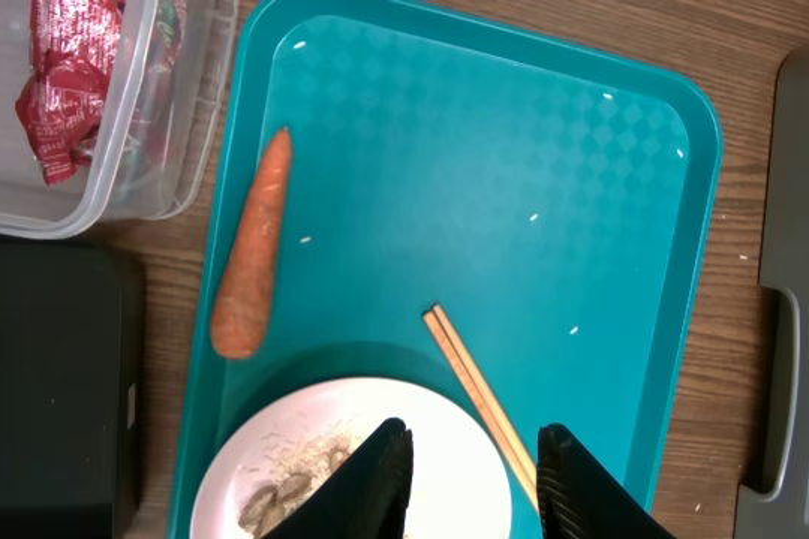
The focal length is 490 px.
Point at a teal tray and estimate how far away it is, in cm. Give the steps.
Position in the image: (444, 178)
Edges: (206, 256), (686, 327)
Size in the image = sqrt((686 - 206)^2 + (327 - 256)^2) = 485 px
Physical size: about 29.9 cm
Depth = focal length * physical size / size in the image = 490 * 29.9 / 485 = 30.2 cm
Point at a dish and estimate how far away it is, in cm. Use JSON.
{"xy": [295, 464], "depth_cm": 28.6}
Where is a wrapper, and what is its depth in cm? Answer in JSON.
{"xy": [63, 75], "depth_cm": 22.0}
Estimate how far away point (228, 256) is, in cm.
27.1
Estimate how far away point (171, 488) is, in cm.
28.5
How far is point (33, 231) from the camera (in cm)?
17.0
